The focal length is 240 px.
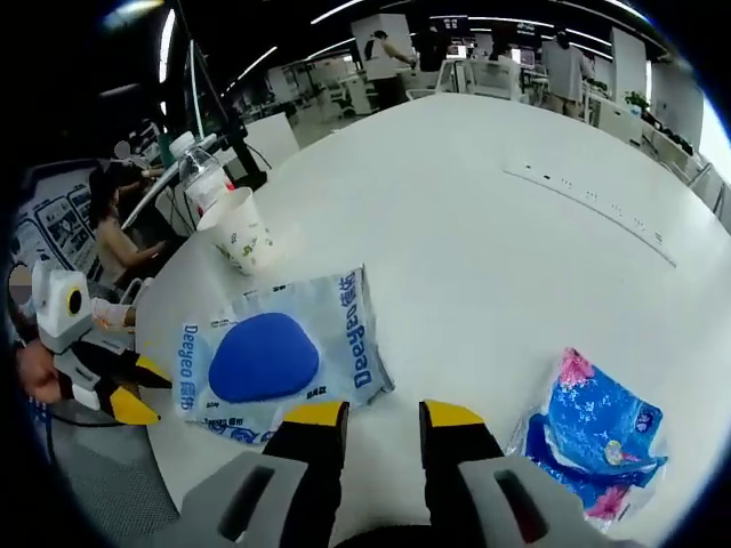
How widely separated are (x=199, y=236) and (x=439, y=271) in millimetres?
441

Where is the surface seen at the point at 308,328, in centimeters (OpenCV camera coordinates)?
(-5.2, 3.2, 17.7)

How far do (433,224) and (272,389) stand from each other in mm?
207

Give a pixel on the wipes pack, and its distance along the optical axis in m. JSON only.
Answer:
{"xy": [274, 354], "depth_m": 0.168}

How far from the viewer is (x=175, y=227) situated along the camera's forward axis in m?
1.207

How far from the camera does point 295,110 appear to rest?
3.711 meters

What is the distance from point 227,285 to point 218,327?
0.070 metres

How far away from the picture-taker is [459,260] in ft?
0.650

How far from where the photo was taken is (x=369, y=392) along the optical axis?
5.22 inches

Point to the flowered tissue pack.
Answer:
[594, 434]

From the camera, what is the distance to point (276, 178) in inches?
16.38

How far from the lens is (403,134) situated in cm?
41.2

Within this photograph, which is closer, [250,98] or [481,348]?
[481,348]

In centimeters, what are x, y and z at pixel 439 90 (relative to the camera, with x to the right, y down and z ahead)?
(61.9, -196.6, 177.2)

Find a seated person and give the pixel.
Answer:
(114,228)

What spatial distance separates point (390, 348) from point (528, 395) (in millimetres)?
102

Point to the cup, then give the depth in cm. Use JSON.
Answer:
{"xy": [242, 232], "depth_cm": 20.1}

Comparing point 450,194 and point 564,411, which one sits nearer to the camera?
point 564,411

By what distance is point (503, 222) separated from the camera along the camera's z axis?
21.5cm

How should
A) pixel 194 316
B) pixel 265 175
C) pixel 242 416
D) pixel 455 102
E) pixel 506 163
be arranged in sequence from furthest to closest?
pixel 455 102, pixel 265 175, pixel 506 163, pixel 194 316, pixel 242 416

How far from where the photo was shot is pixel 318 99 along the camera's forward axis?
347.3cm
